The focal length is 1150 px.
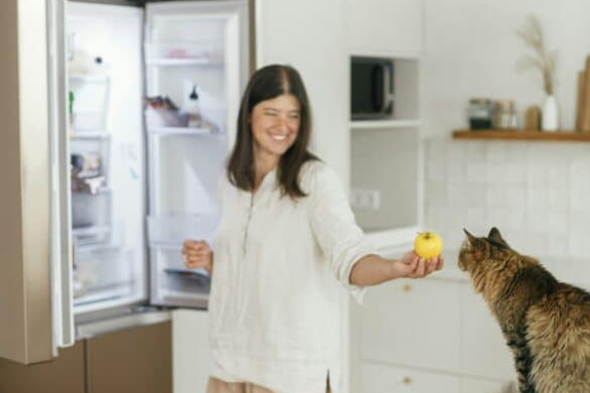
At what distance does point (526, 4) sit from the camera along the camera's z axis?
453 cm

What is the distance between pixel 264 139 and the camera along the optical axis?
2890mm

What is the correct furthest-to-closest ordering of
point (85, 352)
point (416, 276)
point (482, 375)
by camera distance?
point (482, 375), point (85, 352), point (416, 276)

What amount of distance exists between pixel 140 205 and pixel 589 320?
193 cm

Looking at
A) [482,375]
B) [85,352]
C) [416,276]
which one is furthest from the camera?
[482,375]

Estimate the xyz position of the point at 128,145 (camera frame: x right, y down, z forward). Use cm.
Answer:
(-54, -16, 373)

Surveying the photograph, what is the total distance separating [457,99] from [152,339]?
1.80 meters

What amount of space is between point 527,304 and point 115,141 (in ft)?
6.22

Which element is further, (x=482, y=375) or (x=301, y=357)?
(x=482, y=375)

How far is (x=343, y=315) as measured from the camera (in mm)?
4436

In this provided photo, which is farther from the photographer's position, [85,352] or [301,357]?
[85,352]

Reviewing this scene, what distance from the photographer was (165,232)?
3637 mm

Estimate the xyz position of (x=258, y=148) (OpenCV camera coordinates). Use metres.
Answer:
(-0.09, -0.12, 2.95)

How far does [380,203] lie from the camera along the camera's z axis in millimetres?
4942

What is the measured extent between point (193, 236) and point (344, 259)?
3.16ft

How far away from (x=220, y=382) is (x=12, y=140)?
31.4 inches

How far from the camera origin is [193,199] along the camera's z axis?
3.68m

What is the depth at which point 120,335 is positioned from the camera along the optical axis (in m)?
3.51

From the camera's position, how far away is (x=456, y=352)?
4236 millimetres

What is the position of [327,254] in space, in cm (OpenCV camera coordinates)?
(8, 14, 281)

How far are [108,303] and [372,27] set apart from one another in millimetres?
1602

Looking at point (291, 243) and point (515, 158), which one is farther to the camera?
point (515, 158)

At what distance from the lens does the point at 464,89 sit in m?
4.72
